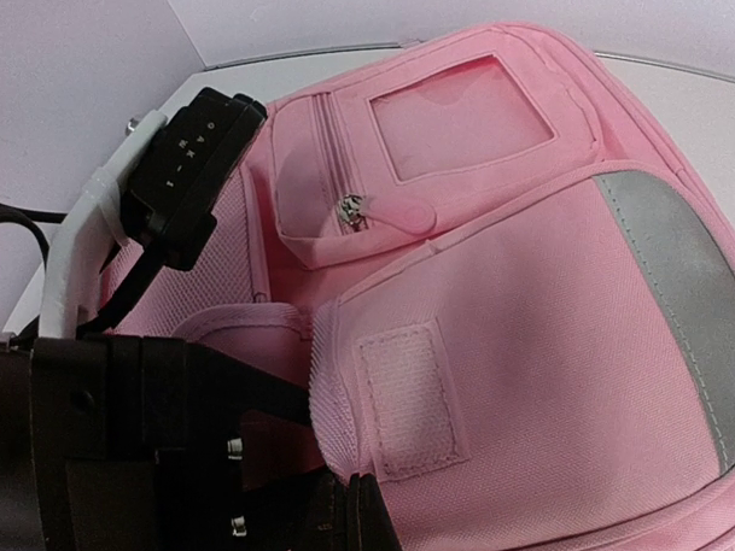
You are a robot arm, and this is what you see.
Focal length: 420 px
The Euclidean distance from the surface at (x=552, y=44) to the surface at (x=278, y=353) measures 21cm.
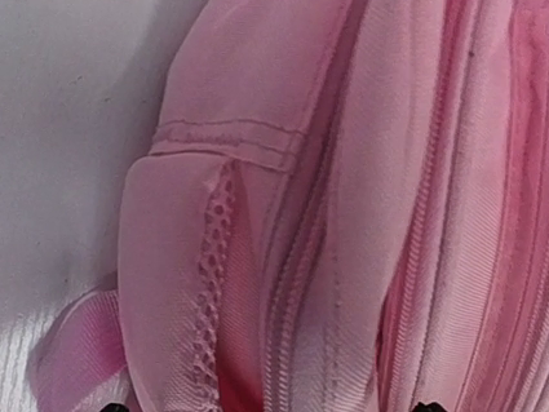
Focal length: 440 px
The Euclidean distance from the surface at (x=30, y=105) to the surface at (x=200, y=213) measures 6cm.
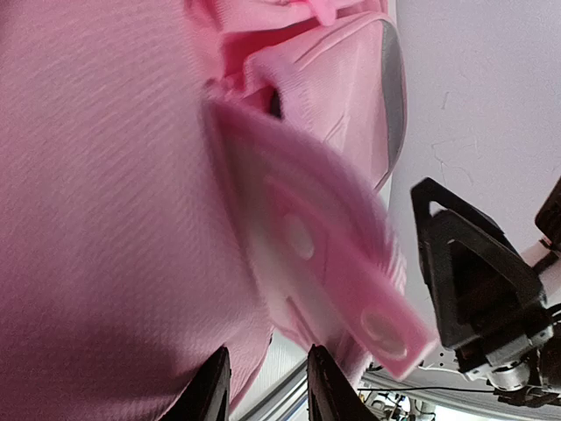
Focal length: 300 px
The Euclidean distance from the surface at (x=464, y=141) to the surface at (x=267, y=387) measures 61cm.
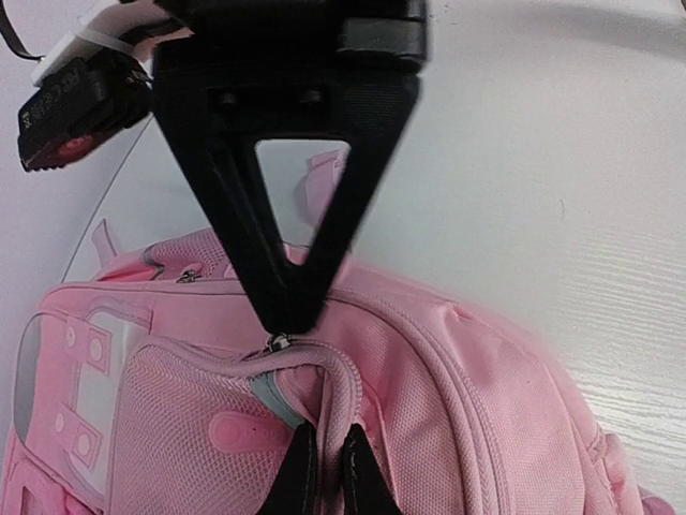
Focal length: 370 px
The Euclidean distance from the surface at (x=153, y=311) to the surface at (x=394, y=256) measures 16cm.
